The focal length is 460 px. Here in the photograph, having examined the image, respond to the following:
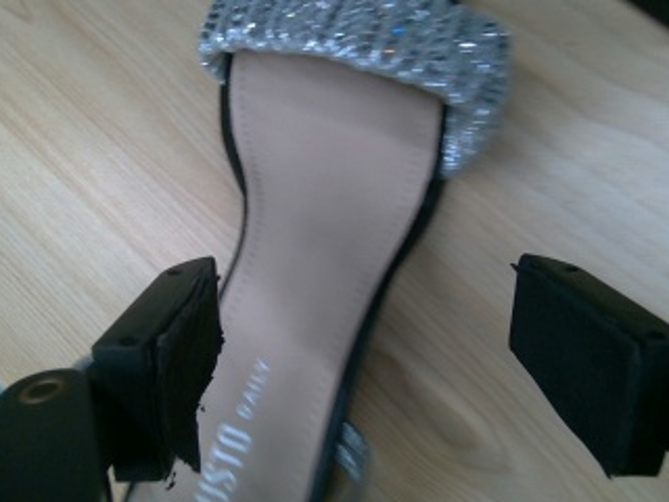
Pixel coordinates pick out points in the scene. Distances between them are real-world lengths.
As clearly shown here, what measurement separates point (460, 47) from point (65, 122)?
0.524 feet

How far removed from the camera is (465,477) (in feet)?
0.512

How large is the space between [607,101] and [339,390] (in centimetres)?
13.1

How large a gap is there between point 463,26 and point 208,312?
100 mm

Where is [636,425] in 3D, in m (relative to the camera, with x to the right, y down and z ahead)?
(0.045, 0.026, 0.068)

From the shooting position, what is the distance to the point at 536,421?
6.04 inches

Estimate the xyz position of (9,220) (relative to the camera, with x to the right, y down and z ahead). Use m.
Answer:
(-0.138, -0.013, 0.188)

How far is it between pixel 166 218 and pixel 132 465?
125 millimetres

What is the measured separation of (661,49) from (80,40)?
0.220m

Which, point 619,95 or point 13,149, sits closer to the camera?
point 619,95

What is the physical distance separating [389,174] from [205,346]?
0.087m

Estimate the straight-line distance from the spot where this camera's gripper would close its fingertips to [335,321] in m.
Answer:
0.024

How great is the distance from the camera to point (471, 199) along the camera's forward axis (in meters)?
0.160

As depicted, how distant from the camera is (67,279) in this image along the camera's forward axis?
18.3 cm

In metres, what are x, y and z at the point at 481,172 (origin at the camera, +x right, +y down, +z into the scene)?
(0.052, -0.027, 0.160)

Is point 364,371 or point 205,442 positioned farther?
point 364,371

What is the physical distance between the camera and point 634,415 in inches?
2.66

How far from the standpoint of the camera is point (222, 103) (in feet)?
0.540

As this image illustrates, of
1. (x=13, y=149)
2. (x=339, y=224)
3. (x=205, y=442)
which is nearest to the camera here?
(x=205, y=442)

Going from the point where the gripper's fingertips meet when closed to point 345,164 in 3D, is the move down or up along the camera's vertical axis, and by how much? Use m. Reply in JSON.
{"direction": "up", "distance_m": 0.037}

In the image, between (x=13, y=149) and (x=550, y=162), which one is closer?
(x=550, y=162)

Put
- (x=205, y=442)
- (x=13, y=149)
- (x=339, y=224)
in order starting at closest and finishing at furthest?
(x=205, y=442) < (x=339, y=224) < (x=13, y=149)

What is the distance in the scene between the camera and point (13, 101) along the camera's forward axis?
0.191 meters

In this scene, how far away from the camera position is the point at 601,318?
74 millimetres

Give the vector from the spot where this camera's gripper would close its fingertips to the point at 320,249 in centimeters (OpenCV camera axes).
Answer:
(-1.1, -0.9, 2.9)

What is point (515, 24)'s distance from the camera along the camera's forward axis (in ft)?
0.527

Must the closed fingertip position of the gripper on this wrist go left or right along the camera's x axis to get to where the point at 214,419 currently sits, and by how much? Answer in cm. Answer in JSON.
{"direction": "left", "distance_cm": 4.0}
